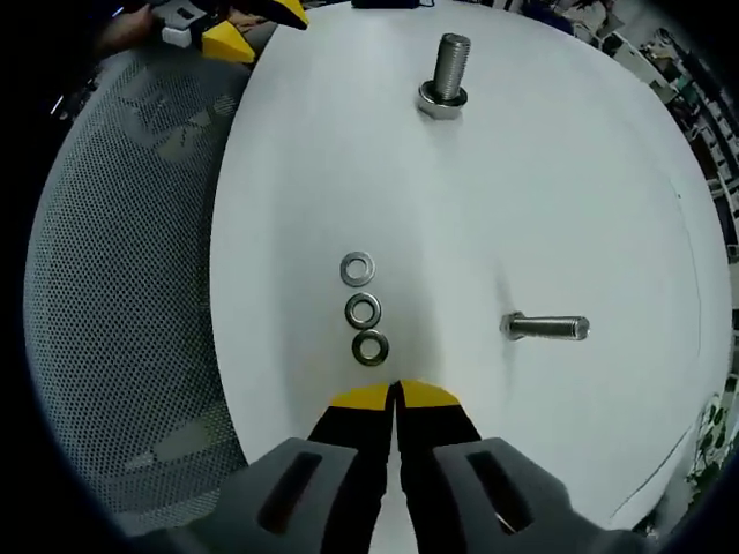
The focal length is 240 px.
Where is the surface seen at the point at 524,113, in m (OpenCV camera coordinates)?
(0.125, -0.146, 0.158)

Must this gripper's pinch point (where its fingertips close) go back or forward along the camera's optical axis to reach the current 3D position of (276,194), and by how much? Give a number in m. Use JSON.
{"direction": "forward", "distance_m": 0.019}

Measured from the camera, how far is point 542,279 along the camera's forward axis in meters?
0.131

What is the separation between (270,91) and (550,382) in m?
0.340

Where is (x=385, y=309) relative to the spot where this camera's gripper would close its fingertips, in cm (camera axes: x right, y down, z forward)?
(-1.2, -3.6, 0.4)

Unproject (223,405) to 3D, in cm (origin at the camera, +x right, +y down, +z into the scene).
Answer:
(-12.2, 9.8, 13.2)

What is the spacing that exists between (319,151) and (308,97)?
74mm

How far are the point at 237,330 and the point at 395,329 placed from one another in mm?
100

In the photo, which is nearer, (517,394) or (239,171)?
(517,394)

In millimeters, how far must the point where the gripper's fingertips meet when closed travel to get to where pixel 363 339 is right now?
31

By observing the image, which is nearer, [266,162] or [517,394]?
[517,394]

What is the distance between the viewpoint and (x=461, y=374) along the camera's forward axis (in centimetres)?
12.4

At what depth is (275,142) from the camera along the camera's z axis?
0.156 metres

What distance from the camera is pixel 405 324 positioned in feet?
0.425

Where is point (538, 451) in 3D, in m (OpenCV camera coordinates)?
(0.106, 0.123, 0.110)

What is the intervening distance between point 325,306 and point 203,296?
10.5 cm

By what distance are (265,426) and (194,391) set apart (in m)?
0.067

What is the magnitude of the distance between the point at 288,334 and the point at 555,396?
0.176m

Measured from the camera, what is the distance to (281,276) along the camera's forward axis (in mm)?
137

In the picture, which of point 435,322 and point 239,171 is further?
point 239,171

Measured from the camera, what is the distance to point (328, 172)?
14.8 cm

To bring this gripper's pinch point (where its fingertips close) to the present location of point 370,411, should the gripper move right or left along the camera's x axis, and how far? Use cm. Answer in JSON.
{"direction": "left", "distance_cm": 1.7}

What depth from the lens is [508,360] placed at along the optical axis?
124 millimetres

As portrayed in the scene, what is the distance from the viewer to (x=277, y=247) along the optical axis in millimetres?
140

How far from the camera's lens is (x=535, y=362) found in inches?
4.82
